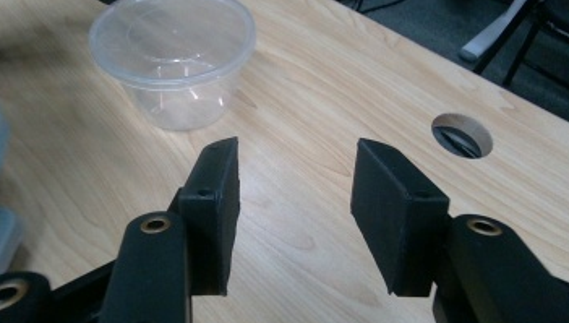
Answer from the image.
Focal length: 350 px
1. Distance of the point at (x=542, y=101) from the lens?
A: 57.9 cm
B: 126.9 cm
B
2. Is the point at (x=253, y=80) located more distant from the camera compared to the point at (x=352, y=307)?
A: No
B: Yes
B
3. Estimate depth: the point at (x=529, y=176).
A: 61.7 cm
B: 132.8 cm
C: 28.7 cm
C
4. Looking at this photo, what's the depth of the point at (x=315, y=21)?
A: 62.3 cm
B: 38.6 cm
B
5. What distance is there between the point at (x=547, y=193) and the point at (x=529, y=176)?
1.7 cm
6. What's the camera depth reading for the point at (x=547, y=193)?
A: 49.6 cm
B: 27.8 cm
C: 15.6 cm
D: 8.7 cm
B
7. Could you work out the distance between the point at (x=253, y=80) and the point at (x=315, y=21)?
A: 11.9 cm
B: 18.5 cm
A
